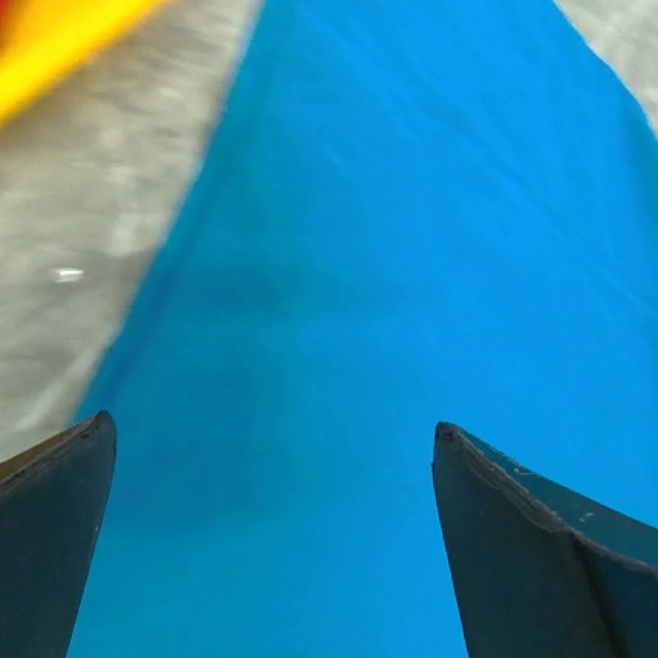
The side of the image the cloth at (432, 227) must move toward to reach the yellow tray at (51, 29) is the left.
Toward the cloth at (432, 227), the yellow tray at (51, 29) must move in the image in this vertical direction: down.
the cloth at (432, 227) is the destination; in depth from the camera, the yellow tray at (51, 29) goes farther
